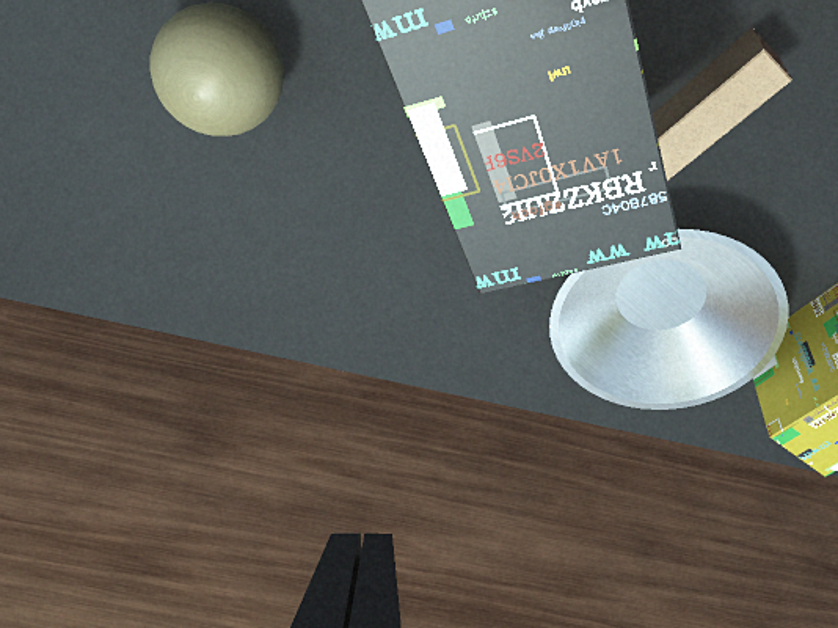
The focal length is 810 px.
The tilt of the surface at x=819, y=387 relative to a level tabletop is 90 degrees.
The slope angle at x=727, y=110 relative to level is 0 degrees.
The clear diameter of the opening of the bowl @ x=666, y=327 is 0.113 m.
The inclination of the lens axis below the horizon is 50 degrees.
